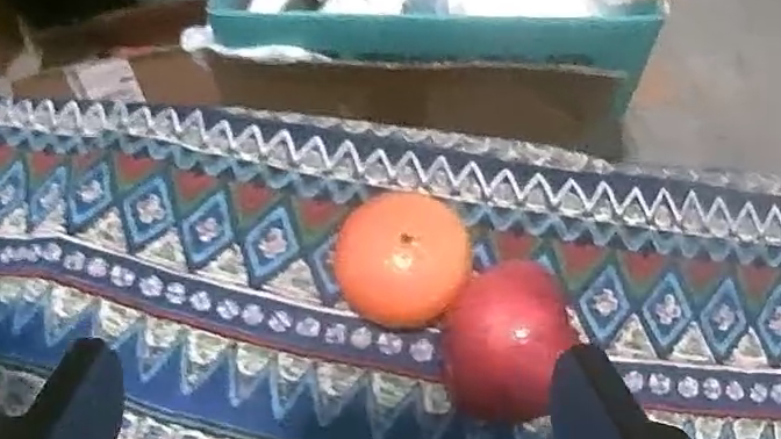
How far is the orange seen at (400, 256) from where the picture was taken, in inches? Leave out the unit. 12.7
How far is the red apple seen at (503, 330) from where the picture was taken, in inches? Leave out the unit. 11.3
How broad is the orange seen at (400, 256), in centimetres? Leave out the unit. 6.4
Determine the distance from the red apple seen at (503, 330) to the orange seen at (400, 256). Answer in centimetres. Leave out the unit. 6.1
